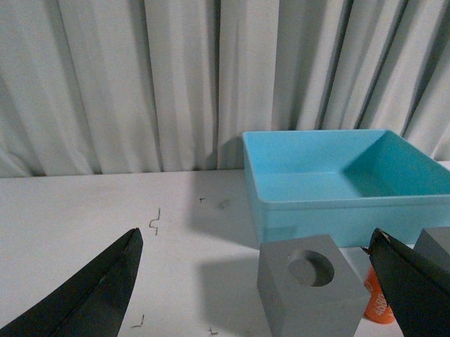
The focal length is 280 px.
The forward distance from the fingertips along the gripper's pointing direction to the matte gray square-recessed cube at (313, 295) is 10.1 cm.
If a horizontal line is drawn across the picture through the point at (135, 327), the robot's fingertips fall above it.
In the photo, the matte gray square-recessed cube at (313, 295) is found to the right of the gripper.
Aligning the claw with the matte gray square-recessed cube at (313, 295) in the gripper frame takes 7.9 cm right and 17.4 cm down.
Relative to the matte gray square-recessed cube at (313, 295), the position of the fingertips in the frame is higher.
